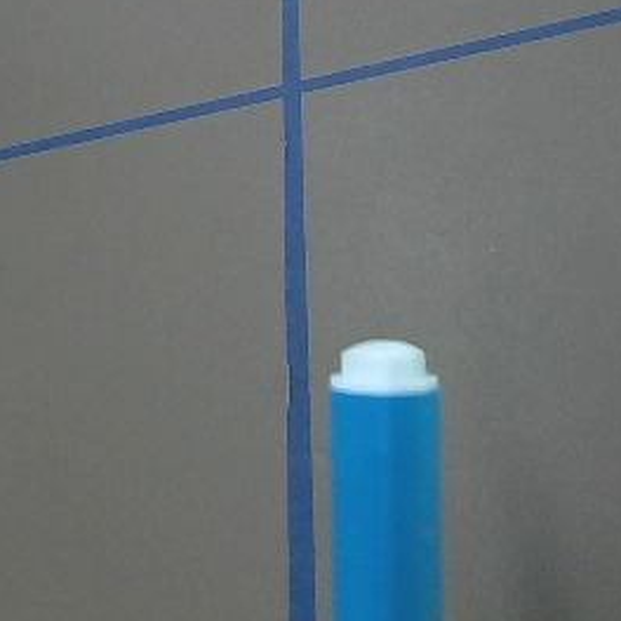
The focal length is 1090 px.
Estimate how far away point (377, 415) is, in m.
0.207
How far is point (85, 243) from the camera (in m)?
0.556
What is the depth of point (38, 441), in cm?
47.0
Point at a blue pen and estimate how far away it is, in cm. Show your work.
Position in the image: (386, 537)
Endpoints: (333, 531), (441, 529)
Size in pixels = sqrt((441 - 333)**2 + (531 - 529)**2) = 108 px
Real size ~ 2.1 cm
Distance from the camera = focal length * real size / size in pixels = 1090 * 2.1 / 108 = 21.2 cm
